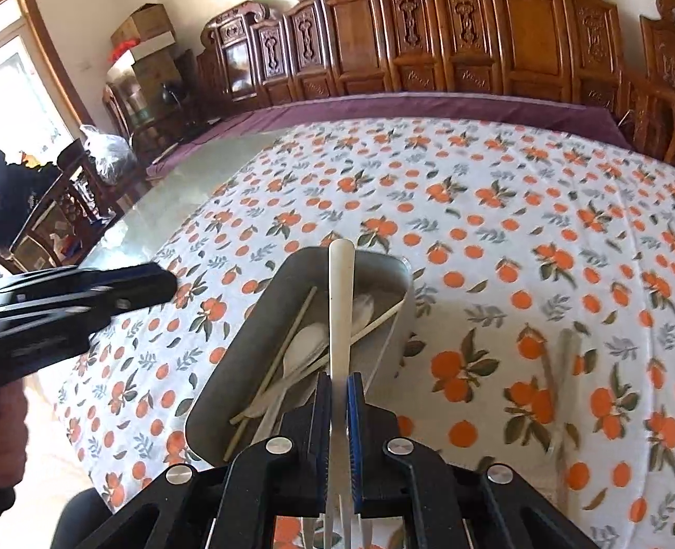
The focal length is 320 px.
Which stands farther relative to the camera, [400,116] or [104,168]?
[104,168]

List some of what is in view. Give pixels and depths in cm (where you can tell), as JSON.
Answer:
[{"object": "tray", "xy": [257, 328], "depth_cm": 26.9}, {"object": "fork", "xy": [341, 292]}]

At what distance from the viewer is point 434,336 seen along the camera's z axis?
261 millimetres

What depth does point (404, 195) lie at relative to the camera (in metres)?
0.411

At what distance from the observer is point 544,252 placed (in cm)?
28.7

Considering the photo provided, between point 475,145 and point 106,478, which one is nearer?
point 106,478

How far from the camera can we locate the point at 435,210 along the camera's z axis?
14.73 inches

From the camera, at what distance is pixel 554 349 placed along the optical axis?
21.7 cm

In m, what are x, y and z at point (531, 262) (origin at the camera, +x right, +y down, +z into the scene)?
(0.197, -0.017, 0.284)

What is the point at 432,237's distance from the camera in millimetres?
343

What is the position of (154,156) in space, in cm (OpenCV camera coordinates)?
(-100.1, -67.3, 147.8)

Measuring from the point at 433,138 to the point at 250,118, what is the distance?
1.184m

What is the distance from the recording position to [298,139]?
0.662 meters

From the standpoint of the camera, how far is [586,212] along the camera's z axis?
1.008 ft

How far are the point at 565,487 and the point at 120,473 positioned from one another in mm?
409

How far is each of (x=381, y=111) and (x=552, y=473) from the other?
1.069 m

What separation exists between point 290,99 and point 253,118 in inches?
8.02

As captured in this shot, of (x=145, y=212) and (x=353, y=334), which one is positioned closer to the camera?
(x=353, y=334)
